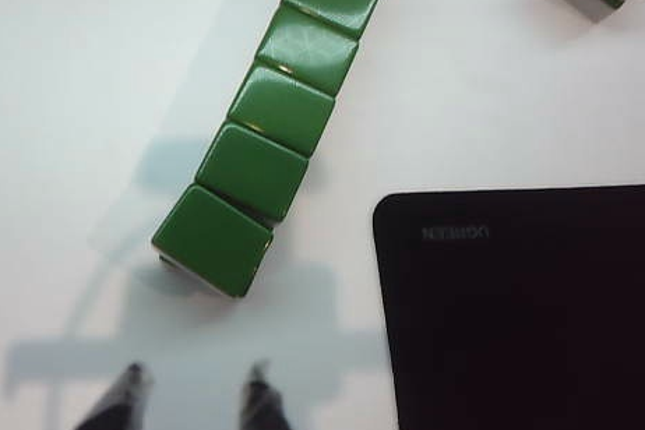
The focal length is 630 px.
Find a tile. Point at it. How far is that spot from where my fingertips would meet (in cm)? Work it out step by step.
Where the fingertips would meet: at (192, 394), depth ≈ 9.5 cm
Tile: at (204, 236), depth ≈ 27.0 cm
Ahead = object depth − fingertip depth = 27.0 − 9.5 = 17.5 cm
Right of the fingertips ≈ -1.2 cm
Down from the fingertips ≈ 0.3 cm
Distance = √(ahead² + right² + down²) = √(17.5² + (-1.2)² + 0.3²) = 17.5 cm
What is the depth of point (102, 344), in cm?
29.2
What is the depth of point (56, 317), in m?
0.293
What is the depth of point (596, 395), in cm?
31.4
